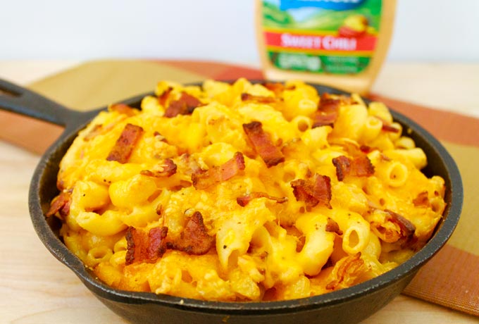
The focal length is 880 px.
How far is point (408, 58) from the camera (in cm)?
58.0
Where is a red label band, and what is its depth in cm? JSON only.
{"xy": [320, 41], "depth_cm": 50.2}
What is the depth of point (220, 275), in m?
0.327
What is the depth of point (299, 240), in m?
0.336
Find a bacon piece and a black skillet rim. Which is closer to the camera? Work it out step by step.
Bacon piece: pixel (219, 172), depth ≈ 34.2 cm
Black skillet rim: pixel (247, 306), depth ≈ 30.8 cm
Depths: 30.8 < 34.2
Closer: black skillet rim
